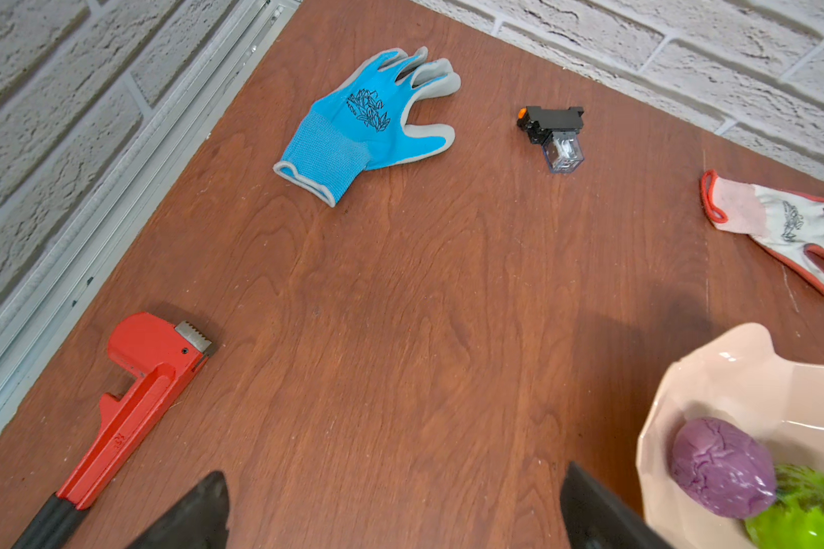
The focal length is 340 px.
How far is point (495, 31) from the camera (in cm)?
44.5
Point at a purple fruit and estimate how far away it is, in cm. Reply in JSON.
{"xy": [722, 466], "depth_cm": 23.6}
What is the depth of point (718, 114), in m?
0.446
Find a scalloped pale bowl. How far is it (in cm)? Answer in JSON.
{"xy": [766, 388], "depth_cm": 29.1}
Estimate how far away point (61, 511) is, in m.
0.204
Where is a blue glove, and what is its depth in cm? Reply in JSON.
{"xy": [352, 136], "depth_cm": 33.1}
